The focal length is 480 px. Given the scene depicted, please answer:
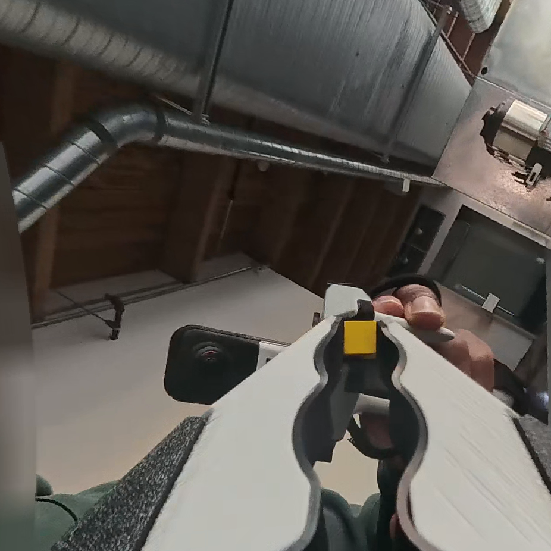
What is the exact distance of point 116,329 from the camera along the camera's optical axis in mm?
2824

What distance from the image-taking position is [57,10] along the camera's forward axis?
1.565 m

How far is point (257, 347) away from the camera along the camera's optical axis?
292 millimetres

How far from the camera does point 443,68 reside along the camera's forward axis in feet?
14.973

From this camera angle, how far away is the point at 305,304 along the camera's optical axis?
4233 millimetres

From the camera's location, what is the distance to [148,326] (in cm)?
313.8

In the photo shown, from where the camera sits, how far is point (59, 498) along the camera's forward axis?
37.2cm

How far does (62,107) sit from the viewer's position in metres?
2.278

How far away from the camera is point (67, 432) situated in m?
2.172

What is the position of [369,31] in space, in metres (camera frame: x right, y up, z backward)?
(0.584, 1.351, -3.045)
